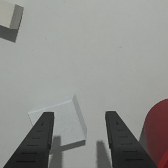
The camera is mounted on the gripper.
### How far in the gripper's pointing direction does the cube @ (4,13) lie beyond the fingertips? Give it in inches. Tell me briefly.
Along the tool axis, the cube @ (4,13) sits beyond the tool tip by 2.9in.

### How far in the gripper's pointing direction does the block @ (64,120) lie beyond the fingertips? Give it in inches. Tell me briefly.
Along the tool axis, the block @ (64,120) sits beyond the tool tip by 1.3in.

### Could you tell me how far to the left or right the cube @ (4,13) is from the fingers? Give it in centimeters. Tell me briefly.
In the left-right direction, the cube @ (4,13) is displaced from the claw by 5.3cm left.

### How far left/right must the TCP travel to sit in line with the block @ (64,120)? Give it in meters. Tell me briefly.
With respect to the gripper tips, the lateral displacement of the block @ (64,120) is 0.012m left.

